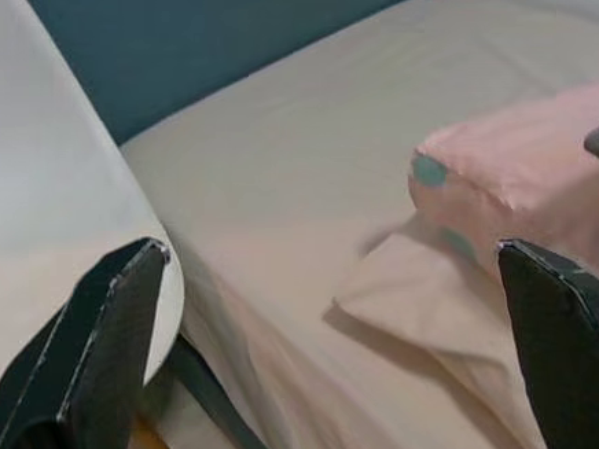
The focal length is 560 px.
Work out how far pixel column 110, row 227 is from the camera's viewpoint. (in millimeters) 641
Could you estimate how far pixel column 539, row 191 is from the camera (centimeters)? 35.2
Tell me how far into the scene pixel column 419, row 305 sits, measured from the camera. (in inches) 17.8
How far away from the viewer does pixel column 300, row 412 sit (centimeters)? 54.8
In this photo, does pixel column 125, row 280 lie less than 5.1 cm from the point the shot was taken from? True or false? False
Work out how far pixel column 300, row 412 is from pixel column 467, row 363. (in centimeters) 19.3
